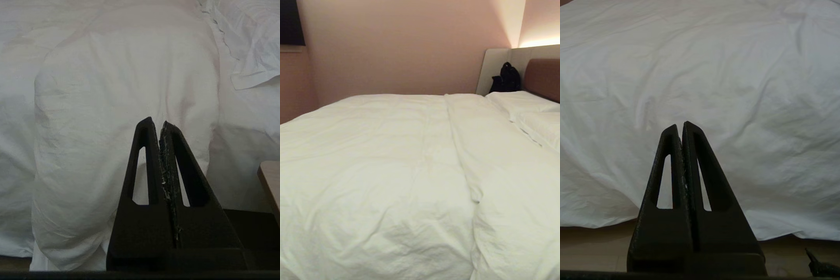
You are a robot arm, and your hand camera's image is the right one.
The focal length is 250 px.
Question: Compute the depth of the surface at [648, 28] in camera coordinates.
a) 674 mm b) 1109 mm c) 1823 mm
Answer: a

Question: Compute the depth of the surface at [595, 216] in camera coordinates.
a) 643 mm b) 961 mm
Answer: a

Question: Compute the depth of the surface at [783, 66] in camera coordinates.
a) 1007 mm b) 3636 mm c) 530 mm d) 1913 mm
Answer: c

